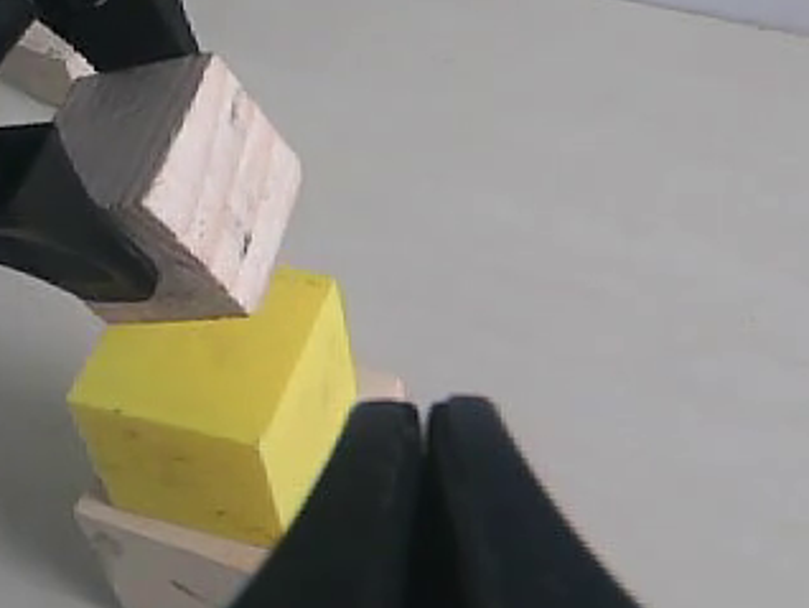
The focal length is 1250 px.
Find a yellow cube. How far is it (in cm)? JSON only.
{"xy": [212, 421], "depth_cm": 33.9}
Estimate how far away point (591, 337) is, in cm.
52.8
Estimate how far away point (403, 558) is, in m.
0.089
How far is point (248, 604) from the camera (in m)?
0.082
